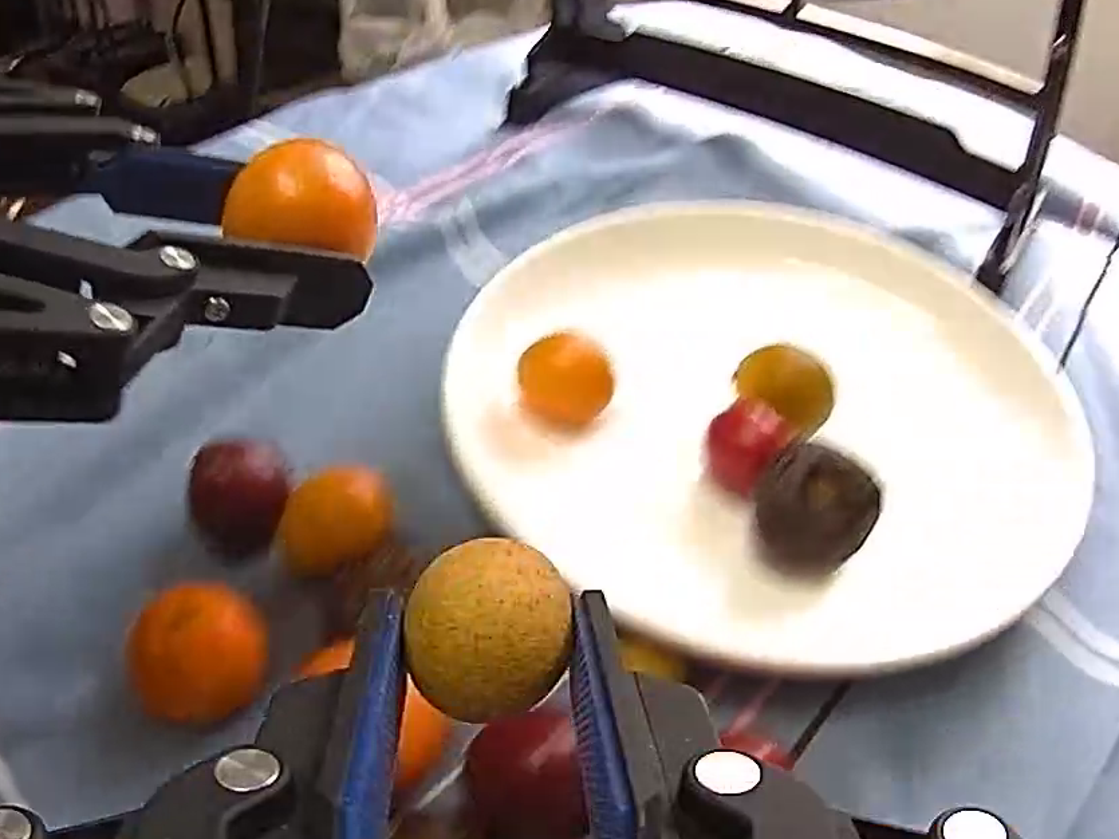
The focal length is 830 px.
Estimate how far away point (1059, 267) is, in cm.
41.6
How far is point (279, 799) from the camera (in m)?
0.07
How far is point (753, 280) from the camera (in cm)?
38.3
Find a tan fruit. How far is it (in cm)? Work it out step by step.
Location: (488, 629)
Edge pixels: (487, 538), (487, 723)
Size in pixels = 723 - 538 = 185 px
Real size ≈ 2.7 cm
Depth = focal length * real size / size in pixels = 830 * 2.7 / 185 = 12.1 cm
